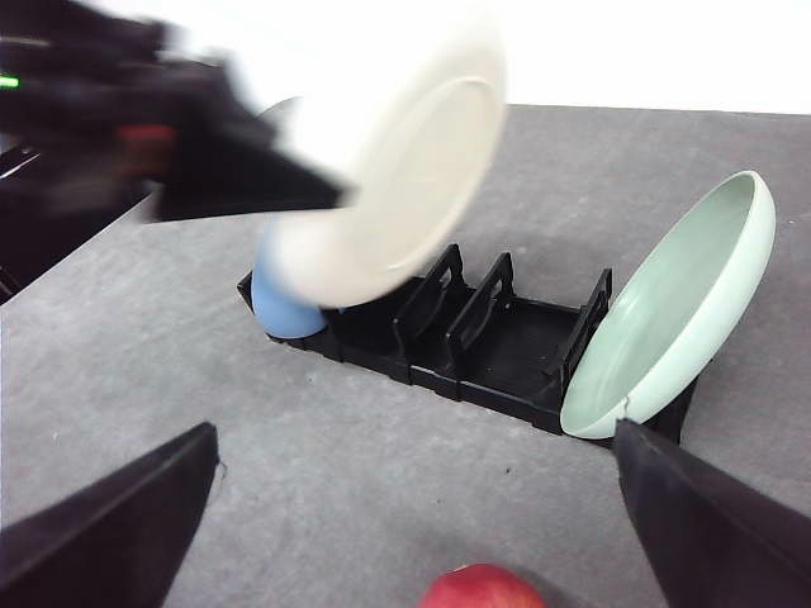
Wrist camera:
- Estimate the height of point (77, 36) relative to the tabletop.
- 351 mm
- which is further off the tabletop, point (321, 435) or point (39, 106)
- point (39, 106)
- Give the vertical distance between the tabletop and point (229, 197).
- 275 mm
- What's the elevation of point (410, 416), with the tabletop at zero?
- 0 mm
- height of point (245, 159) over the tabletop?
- 288 mm
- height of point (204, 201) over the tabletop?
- 278 mm
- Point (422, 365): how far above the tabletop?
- 18 mm
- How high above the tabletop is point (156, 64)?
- 331 mm
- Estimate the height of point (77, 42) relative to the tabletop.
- 349 mm
